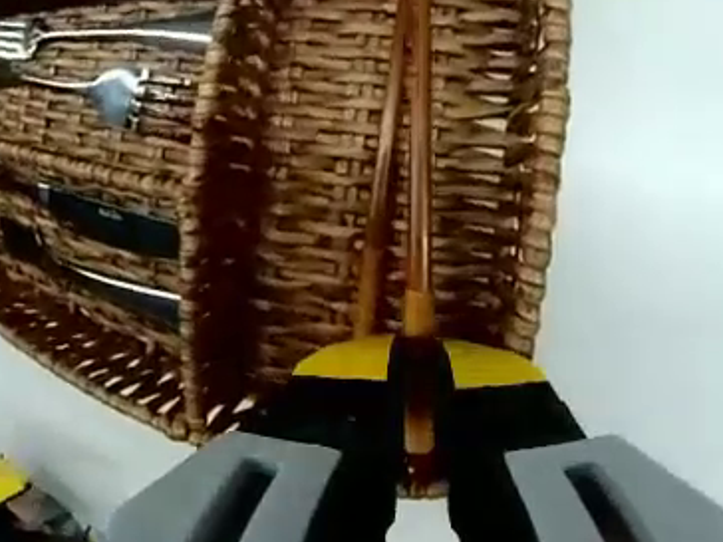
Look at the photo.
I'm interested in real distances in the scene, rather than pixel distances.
Q: What's the spatial distance between the point at <189, 173> and the point at <577, 183>? Tell me briefly.
A: About 12.7 centimeters apart.
Q: What distance is the point at <263, 390> from the camera at? Tell me briefly.
A: Depth: 16.5 centimeters.
Q: The point at <189, 173> vs the point at <94, 74>, which is nearer the lens? Tell me briefly.
A: Looks like the point at <189, 173>.
Q: Say the depth of the point at <326, 322>. Answer in a sentence.
A: That's 15.4 centimeters.
Q: What's the as-the-crow-flies distance from the point at <487, 189> to the point at <326, 322>? Answer in a sentence.
A: I'd say 7.4 centimeters.
